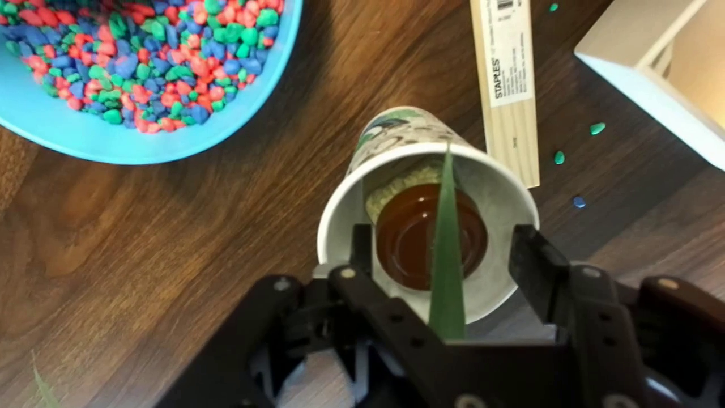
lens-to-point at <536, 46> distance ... 23.6 cm.
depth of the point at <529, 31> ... 22.9 cm.
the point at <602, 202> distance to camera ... 28.3 cm.
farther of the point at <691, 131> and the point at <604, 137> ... The point at <604, 137>.
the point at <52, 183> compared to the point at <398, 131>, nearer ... The point at <398, 131>.
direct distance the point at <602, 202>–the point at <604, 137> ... 4.7 cm.
